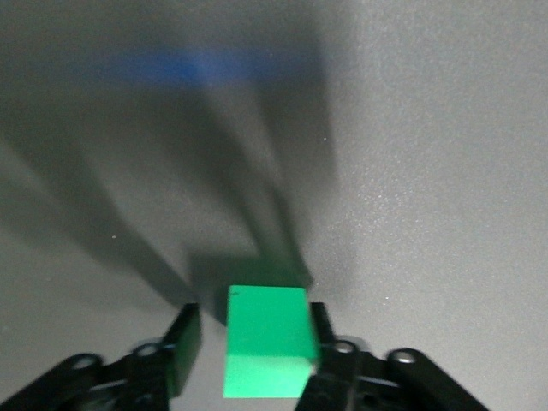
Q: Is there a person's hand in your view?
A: No, there isn't.
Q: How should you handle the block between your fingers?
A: Close your fingers evenly on its opposite sides and keep a steady, moderate grip.
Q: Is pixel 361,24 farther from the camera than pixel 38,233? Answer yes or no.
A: no
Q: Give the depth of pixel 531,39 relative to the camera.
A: ~9.7 cm
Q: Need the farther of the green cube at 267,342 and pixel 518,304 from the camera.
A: pixel 518,304
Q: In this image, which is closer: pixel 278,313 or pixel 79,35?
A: pixel 79,35
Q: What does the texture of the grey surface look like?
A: Finely speckled and grainy
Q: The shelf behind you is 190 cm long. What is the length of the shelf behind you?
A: The shelf behind you is 190 cm long.
